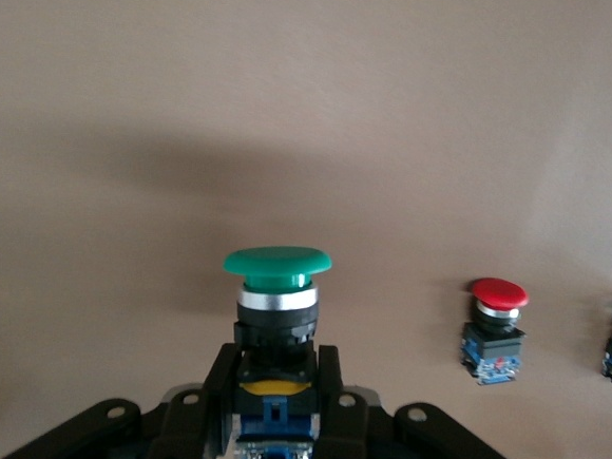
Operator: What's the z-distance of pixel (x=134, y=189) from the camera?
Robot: 27.6 centimetres
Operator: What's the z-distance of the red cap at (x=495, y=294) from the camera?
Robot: 30.4 centimetres
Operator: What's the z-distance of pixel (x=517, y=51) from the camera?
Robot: 27.8 centimetres
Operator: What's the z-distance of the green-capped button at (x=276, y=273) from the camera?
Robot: 13.7 centimetres
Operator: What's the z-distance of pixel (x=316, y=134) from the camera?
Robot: 27.9 centimetres
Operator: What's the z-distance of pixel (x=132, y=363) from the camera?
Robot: 31.1 centimetres
